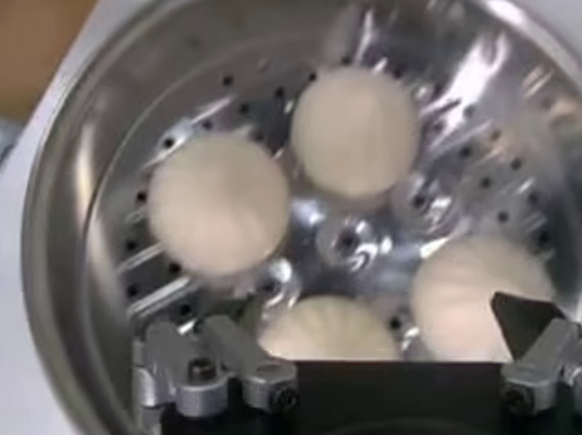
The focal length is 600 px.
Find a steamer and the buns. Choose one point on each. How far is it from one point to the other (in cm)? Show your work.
Steamer: at (72, 189), depth ≈ 29.7 cm
Buns: at (355, 127), depth ≈ 32.4 cm
Offset across the image ≈ 14.4 cm
Depth offset = 32.4 - 29.7 = 2.7 cm
Total distance = √(offset across the image² + depth offset²) = √(14.4² + 2.7²) = 14.7 cm
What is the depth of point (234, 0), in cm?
34.2
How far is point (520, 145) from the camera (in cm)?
37.6
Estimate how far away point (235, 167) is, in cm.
30.2
